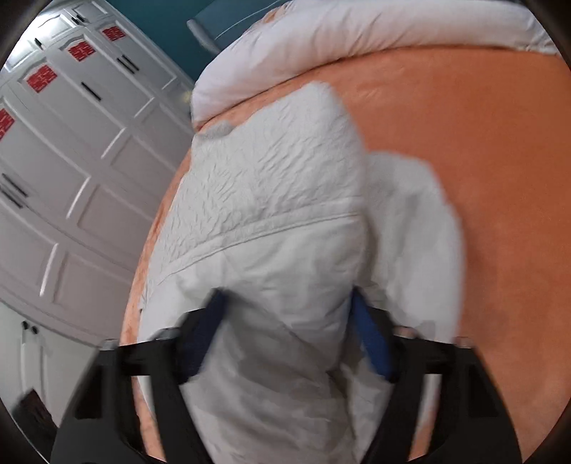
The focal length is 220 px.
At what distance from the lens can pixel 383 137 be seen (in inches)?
11.96

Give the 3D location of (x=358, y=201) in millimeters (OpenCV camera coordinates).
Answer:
(40, -18, 117)

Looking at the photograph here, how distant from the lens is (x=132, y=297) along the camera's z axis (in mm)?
467

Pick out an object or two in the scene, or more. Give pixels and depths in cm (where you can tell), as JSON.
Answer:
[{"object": "garment", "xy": [279, 221], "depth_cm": 12.3}, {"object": "orange bed", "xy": [482, 160]}]

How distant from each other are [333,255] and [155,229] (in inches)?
23.87

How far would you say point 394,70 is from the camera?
1.243 ft

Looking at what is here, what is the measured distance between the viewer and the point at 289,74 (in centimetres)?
61.8

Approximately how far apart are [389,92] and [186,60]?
187.7 centimetres

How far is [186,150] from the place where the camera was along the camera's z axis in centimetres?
147.6

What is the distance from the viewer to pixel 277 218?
4.88 inches

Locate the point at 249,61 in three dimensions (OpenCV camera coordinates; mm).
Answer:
(-121, -600, 586)

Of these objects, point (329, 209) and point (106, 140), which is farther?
point (106, 140)

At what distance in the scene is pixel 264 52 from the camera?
552mm

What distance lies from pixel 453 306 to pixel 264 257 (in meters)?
0.15

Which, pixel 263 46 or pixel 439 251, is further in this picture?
pixel 263 46

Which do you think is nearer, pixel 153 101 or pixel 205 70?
pixel 205 70

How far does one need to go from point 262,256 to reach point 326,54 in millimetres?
724

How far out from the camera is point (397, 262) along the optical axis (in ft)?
0.56
